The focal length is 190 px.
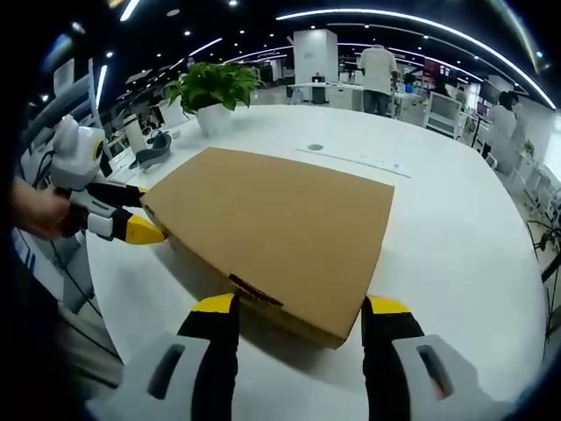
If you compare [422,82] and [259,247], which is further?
[422,82]

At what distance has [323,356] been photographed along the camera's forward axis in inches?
5.45

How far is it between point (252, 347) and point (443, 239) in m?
0.309

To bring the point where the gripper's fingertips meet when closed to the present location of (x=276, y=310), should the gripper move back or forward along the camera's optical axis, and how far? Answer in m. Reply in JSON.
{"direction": "back", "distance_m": 0.030}

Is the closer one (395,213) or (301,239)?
(301,239)

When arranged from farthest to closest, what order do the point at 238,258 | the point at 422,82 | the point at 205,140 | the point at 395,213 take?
the point at 422,82 → the point at 205,140 → the point at 395,213 → the point at 238,258

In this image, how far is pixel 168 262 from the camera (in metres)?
0.224

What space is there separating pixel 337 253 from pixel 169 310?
217 mm

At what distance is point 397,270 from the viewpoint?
0.658 feet

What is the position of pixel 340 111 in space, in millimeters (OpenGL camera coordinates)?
(229, 515, -810)

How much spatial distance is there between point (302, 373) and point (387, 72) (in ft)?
8.996

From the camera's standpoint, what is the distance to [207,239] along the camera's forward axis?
128mm

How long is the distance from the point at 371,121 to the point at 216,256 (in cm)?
81.2

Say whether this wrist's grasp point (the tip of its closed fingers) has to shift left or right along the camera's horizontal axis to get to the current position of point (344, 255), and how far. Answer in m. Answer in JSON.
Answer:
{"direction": "right", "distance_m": 0.020}

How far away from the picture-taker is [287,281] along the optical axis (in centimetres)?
10.2

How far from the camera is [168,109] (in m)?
0.963

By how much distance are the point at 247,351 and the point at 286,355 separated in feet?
0.128

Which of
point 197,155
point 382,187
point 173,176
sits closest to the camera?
point 382,187

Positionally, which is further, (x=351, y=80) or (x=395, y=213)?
(x=351, y=80)

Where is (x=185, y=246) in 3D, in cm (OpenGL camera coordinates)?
(-8.9, -2.7, -13.0)

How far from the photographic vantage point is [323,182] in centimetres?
16.6

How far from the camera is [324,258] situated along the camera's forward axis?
112 mm

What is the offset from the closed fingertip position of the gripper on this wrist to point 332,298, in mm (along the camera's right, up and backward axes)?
(10, 9, 34)

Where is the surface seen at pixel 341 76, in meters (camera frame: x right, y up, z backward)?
(1.398, 4.146, -4.316)

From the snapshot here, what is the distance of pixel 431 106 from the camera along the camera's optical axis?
1.558m

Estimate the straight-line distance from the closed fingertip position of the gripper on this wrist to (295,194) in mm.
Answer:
79

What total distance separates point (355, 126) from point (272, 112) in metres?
0.459
